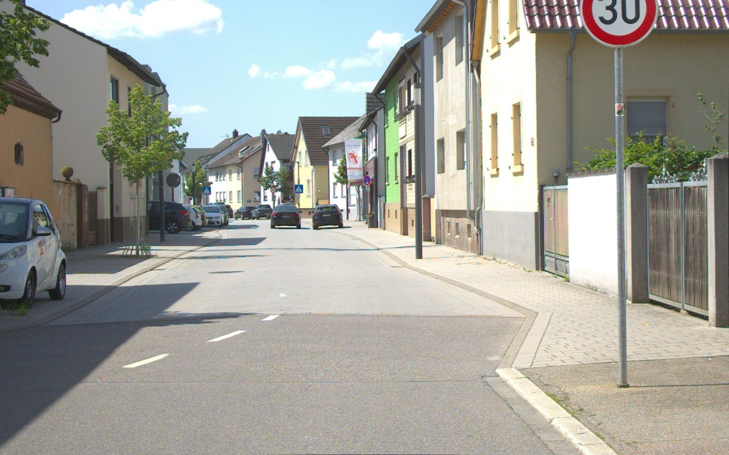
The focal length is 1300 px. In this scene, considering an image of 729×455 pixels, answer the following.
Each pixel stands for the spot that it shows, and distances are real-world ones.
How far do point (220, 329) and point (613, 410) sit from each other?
643 cm

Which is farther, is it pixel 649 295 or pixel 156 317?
pixel 649 295

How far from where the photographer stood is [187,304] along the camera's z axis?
18443mm

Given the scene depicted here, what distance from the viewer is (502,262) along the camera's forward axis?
28631 millimetres

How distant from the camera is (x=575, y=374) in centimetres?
1105

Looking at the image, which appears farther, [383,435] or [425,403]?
[425,403]

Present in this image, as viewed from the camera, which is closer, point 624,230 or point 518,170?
point 624,230

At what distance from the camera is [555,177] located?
1023 inches

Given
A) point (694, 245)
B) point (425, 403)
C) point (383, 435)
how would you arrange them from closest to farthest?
point (383, 435) < point (425, 403) < point (694, 245)

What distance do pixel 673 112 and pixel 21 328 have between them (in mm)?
15471

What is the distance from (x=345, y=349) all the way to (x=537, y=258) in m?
14.5

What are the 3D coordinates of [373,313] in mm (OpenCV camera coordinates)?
(141, 1129, 16263)

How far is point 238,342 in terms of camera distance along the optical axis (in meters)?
13.5

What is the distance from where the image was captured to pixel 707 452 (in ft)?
24.7

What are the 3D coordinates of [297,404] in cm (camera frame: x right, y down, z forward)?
(-48, 135, 972)

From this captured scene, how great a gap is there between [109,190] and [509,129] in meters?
21.2

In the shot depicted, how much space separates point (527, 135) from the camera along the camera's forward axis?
28509 mm

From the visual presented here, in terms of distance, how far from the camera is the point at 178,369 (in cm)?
1163

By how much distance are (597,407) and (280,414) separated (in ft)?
7.64

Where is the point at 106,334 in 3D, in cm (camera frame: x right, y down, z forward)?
(-291, 126, 1482)

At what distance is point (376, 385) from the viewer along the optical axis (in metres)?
10.8

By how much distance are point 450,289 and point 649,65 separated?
25.3 feet

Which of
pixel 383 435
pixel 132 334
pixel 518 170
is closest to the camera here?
pixel 383 435
